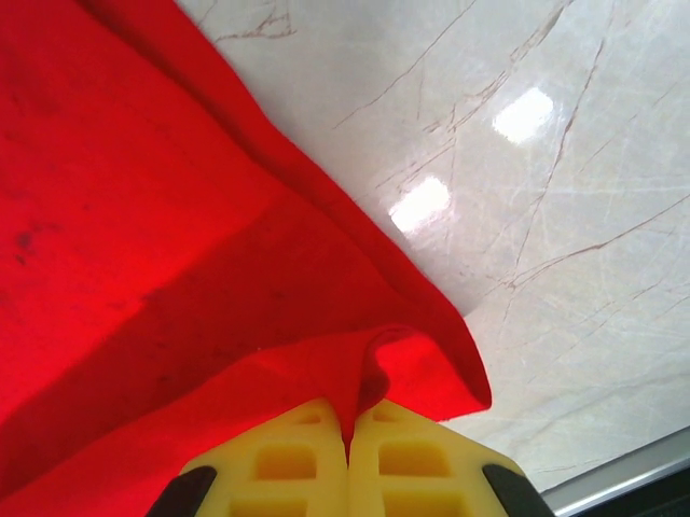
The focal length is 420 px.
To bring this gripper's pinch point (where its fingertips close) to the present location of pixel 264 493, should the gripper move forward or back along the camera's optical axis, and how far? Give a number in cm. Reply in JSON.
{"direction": "back", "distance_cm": 3.5}

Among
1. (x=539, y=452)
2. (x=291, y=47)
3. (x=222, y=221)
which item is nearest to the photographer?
(x=291, y=47)

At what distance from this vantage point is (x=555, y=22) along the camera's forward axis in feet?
0.314

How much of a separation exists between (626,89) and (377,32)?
0.064m

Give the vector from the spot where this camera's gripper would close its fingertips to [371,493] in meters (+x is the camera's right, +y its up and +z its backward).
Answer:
(0.003, 0.004, 0.036)

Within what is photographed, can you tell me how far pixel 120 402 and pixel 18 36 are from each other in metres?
0.115

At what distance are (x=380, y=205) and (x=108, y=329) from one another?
9.5cm

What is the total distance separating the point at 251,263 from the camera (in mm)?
124

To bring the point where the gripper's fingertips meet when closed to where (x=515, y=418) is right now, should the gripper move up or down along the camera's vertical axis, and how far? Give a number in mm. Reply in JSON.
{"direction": "down", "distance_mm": 30}

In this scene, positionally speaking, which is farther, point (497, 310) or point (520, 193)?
point (497, 310)

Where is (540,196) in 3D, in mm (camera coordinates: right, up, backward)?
(57, 18, -119)

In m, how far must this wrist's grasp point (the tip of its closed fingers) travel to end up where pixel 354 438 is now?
0.022

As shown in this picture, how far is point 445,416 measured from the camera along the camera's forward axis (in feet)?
0.525

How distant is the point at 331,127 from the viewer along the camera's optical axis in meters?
0.107

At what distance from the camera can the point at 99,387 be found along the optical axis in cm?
14.6

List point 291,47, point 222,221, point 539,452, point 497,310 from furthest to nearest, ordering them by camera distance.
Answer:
point 539,452, point 497,310, point 222,221, point 291,47

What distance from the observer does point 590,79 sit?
103 mm

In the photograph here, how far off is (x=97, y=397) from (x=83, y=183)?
0.081 m

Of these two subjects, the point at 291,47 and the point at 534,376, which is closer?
the point at 291,47

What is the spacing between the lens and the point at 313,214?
116 millimetres

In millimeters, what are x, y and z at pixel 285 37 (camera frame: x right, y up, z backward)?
(-12, 51, -95)

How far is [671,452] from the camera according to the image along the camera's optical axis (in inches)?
7.61

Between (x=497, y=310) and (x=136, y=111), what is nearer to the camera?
(x=136, y=111)

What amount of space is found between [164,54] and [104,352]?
0.097 metres

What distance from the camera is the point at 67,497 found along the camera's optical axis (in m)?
0.167

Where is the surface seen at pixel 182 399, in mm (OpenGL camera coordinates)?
(-55, -49, -147)

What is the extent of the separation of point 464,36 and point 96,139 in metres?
0.092
